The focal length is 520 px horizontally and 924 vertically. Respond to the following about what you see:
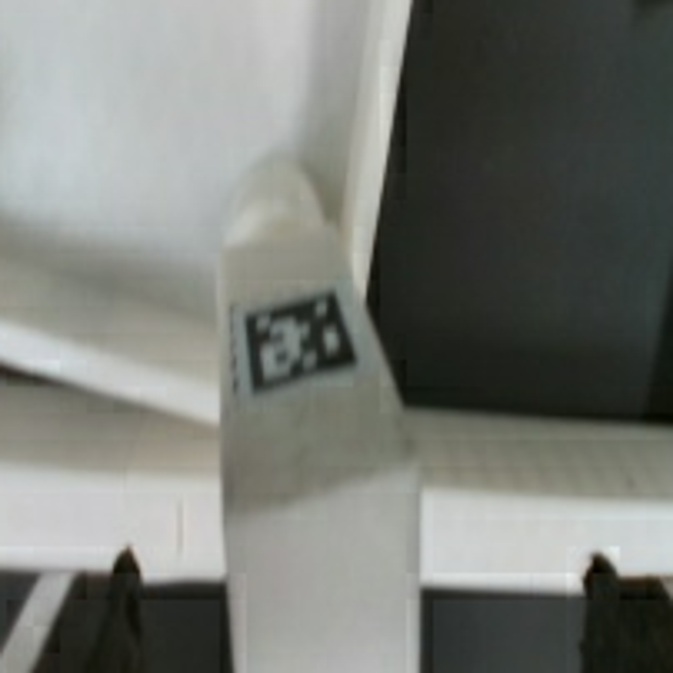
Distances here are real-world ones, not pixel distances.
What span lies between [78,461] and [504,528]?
0.440 feet

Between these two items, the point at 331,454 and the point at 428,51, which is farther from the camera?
the point at 428,51

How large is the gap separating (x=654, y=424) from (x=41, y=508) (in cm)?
21.5

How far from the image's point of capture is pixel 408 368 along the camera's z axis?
191mm

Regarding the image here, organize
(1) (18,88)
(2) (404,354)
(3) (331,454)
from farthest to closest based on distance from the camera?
1. (2) (404,354)
2. (1) (18,88)
3. (3) (331,454)

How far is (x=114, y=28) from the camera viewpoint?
0.154 m

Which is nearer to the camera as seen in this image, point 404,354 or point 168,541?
point 168,541

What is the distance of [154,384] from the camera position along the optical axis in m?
0.152

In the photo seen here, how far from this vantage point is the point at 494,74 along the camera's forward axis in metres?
0.169

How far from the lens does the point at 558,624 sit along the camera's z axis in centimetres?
22.3

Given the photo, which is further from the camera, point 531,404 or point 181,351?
point 531,404

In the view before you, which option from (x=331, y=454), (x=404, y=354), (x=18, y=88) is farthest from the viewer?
(x=404, y=354)

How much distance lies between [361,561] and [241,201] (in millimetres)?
91

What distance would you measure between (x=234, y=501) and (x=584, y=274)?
0.152 m

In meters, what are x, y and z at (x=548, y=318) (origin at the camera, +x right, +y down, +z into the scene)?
(0.076, -0.004, 0.190)

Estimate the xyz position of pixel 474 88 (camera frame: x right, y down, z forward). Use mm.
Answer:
(44, -45, 169)

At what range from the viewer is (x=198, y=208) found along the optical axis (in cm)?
16.8

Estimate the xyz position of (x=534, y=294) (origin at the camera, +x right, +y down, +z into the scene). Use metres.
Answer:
(0.070, -0.008, 0.188)

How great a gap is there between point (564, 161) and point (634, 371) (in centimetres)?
5.7

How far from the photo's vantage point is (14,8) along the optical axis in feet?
0.495

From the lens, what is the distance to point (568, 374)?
19.6cm

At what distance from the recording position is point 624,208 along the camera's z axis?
183 mm
